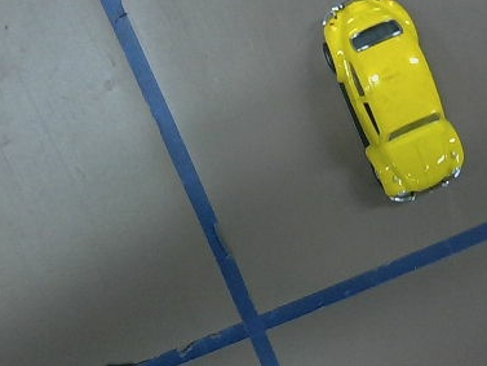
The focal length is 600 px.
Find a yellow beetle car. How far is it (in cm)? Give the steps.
Pixel: (373, 53)
Endpoints: (350, 111), (431, 77)
Span in pixels = sqrt((431 - 350)^2 + (111 - 77)^2) = 88 px
Real span: about 4.4 cm
Distance from the camera = focal length * real span / span in pixels = 600 * 4.4 / 88 = 30.0 cm
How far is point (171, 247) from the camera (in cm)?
34.0
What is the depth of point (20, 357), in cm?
34.8
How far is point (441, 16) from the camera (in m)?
0.326
